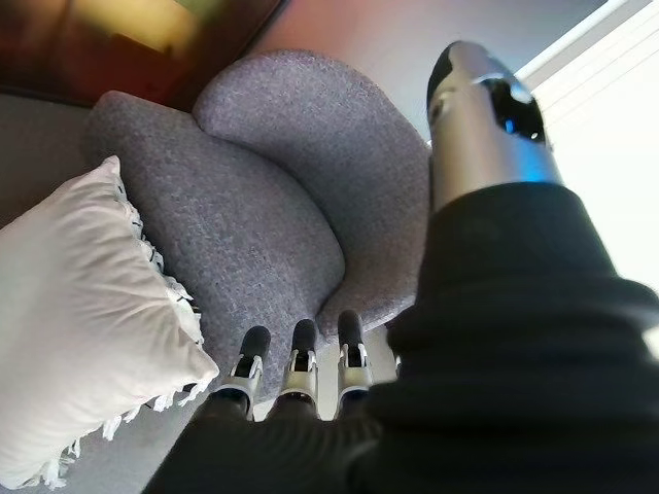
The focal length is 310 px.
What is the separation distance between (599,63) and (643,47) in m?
0.142

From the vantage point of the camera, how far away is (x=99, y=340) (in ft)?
1.276

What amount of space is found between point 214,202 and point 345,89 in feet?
1.686

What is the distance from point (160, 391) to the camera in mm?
415

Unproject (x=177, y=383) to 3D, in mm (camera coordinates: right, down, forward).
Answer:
(-192, 177, 419)

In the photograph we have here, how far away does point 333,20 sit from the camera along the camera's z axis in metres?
1.101

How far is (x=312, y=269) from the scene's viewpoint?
0.719 metres

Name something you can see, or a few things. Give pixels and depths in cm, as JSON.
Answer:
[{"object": "cushion", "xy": [82, 309], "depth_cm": 39.2}]

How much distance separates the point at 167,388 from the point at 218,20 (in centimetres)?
113.9

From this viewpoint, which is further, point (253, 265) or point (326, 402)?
point (326, 402)

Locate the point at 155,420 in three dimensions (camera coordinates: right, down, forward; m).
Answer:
(-0.350, 0.360, 0.666)

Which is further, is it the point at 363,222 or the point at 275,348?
the point at 363,222

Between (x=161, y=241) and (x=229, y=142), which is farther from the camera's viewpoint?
(x=229, y=142)

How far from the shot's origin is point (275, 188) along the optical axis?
79.1cm

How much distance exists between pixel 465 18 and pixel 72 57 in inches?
44.89

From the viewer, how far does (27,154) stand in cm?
76.4

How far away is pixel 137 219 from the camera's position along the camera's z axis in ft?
1.580

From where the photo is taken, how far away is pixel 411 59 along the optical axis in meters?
1.038
